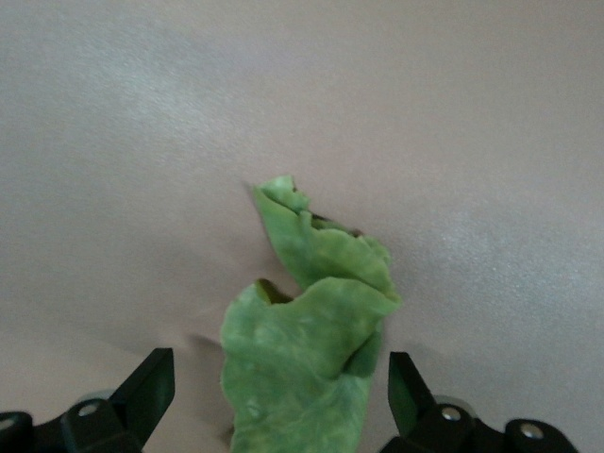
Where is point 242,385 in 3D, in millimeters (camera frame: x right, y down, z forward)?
(-28, 70, 164)

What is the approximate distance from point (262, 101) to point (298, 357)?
0.351ft

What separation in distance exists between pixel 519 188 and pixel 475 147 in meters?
0.026

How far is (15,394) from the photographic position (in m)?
0.169

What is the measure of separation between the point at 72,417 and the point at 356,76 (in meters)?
0.151

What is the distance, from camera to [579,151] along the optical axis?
0.151m

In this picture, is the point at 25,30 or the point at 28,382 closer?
the point at 25,30

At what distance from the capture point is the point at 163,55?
14.6 cm

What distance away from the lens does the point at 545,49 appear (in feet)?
0.476

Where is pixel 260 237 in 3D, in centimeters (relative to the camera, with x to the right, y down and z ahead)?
(-1.9, 0.3, 15.7)

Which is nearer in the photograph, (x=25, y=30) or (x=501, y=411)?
(x=25, y=30)

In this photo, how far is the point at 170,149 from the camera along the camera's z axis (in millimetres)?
152

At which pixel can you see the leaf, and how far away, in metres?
(308, 330), 0.136 metres

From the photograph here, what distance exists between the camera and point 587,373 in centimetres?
16.6

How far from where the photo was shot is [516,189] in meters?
0.153

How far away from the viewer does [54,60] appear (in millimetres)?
147

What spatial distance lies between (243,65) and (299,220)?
6.6 centimetres

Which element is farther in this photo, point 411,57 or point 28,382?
point 28,382
